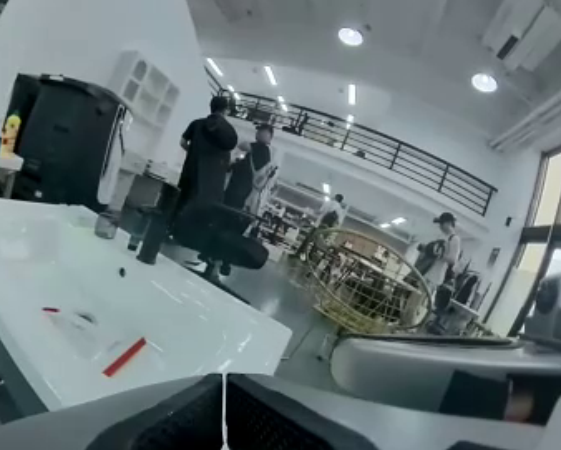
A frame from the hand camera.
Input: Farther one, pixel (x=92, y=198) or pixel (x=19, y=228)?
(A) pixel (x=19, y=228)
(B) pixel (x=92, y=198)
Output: (B) pixel (x=92, y=198)
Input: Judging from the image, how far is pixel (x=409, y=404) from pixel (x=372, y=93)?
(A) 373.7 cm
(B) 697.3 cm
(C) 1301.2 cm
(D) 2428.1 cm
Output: (B) 697.3 cm
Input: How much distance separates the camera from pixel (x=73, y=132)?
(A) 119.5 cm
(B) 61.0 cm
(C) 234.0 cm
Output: (A) 119.5 cm
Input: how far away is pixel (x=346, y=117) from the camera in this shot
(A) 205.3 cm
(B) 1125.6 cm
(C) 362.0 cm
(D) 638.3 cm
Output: (D) 638.3 cm
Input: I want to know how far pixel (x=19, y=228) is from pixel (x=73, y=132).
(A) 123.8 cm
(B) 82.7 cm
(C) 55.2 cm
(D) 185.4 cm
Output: (A) 123.8 cm
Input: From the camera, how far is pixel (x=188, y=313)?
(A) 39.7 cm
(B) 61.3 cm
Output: (A) 39.7 cm
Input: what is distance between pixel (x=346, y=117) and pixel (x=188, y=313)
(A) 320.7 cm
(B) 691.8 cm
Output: (B) 691.8 cm
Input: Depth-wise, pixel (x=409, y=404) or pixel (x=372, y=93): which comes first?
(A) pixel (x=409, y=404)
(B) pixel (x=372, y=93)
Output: (A) pixel (x=409, y=404)
